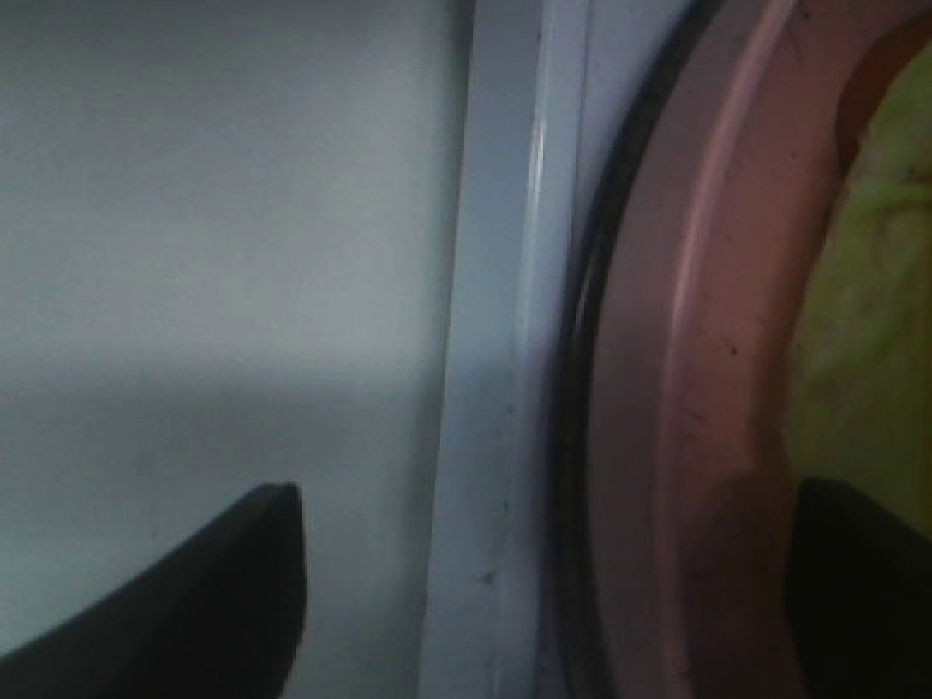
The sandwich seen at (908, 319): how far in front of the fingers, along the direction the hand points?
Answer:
2.3 cm
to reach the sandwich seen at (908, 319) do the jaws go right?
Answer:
Yes
